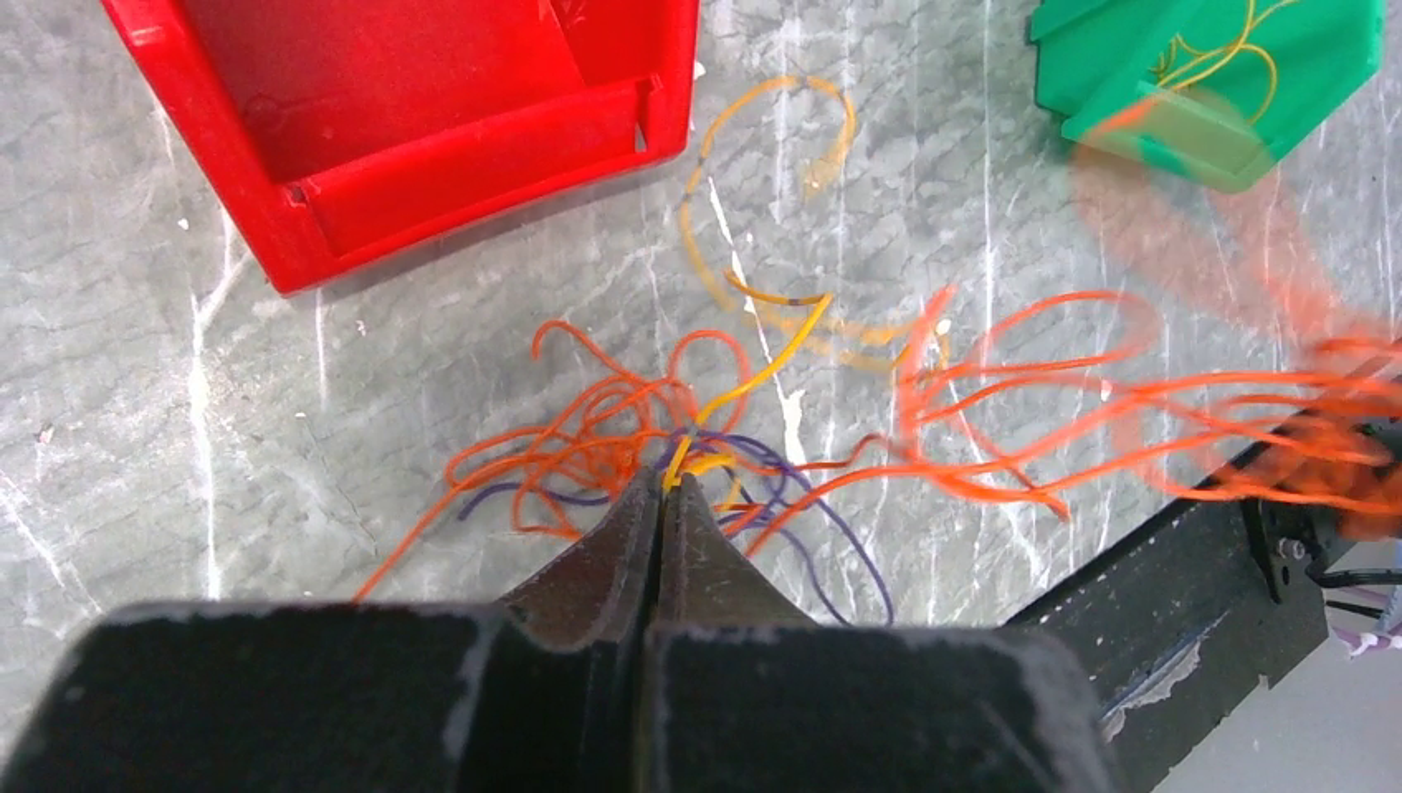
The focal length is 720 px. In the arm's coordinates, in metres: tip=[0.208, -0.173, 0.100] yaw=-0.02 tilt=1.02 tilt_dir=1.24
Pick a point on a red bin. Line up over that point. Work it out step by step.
Red bin: pixel (382, 119)
Where the gripper would land: (558, 468)
Error right in the image: about -0.056 m
Error up in the image: about 0.101 m
Image right, in the arm's axes = (cos(yaw), sin(yaw)) = (cos(-0.02), sin(-0.02)) = (1.000, -0.020)
Image up, in the arm's axes = (-sin(yaw), cos(yaw)) = (0.020, 1.000)
Move = error right * image right + error up * image up = -0.056 * (1.000, -0.020) + 0.101 * (0.020, 1.000) = (-0.054, 0.102) m
Target = tip + move = (0.208, -0.173) + (-0.054, 0.102) = (0.154, -0.071) m
Length of the move = sqrt((-0.054)^2 + 0.102^2) = 0.115 m
Lined up before moving (within 0.02 m)? 0.115 >= 0.02, so no
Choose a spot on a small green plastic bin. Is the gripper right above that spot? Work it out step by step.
Small green plastic bin: pixel (1101, 40)
Where the gripper would land: (558, 468)
Error right in the image: about 0.207 m
Error up in the image: about 0.172 m
Image right, in the arm's axes = (cos(yaw), sin(yaw)) = (cos(-0.02), sin(-0.02)) = (1.000, -0.020)
Image up, in the arm's axes = (-sin(yaw), cos(yaw)) = (0.020, 1.000)
Move = error right * image right + error up * image up = 0.207 * (1.000, -0.020) + 0.172 * (0.020, 1.000) = (0.210, 0.168) m
Target = tip + move = (0.208, -0.173) + (0.210, 0.168) = (0.418, -0.005) m
Length of the move = sqrt(0.210^2 + 0.168^2) = 0.269 m
Lined up (within 0.02 m)? 0.269 >= 0.02, so no
